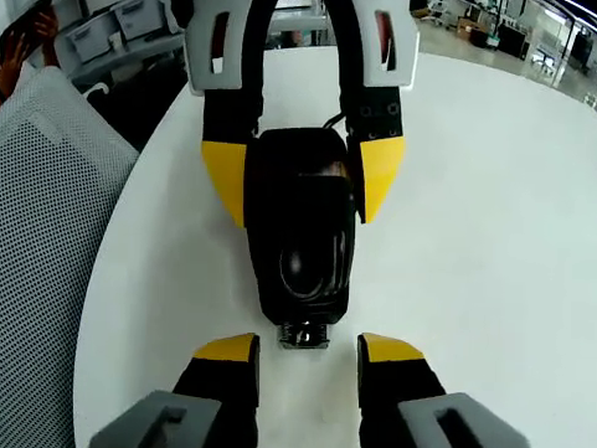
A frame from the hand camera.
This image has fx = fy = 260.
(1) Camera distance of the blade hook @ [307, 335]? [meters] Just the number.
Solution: 0.126
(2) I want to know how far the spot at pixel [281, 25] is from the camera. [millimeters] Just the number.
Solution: 700
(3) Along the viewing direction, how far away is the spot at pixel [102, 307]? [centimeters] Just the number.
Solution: 15.0
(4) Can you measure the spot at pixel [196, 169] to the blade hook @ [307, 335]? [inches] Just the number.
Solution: 6.7
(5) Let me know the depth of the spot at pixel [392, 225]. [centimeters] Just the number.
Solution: 17.6
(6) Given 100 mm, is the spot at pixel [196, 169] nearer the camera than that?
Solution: No.
